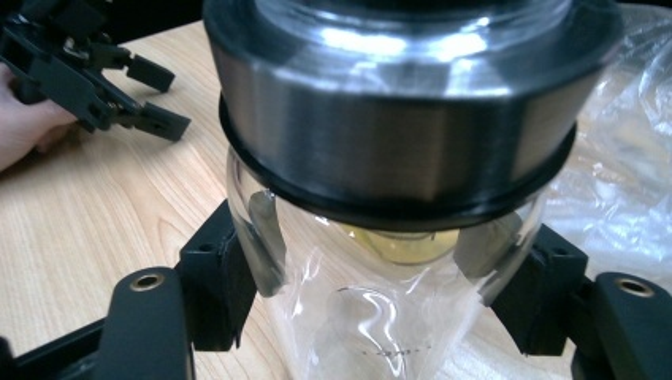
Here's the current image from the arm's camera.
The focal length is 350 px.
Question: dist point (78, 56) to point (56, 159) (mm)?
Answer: approximately 97 mm

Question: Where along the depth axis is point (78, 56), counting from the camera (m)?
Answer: approximately 0.253 m

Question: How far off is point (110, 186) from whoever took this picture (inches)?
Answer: approximately 10.7 in

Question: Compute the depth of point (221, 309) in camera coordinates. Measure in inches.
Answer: approximately 2.9 in

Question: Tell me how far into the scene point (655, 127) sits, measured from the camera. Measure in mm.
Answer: approximately 178 mm

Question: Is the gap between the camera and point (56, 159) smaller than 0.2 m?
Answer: no

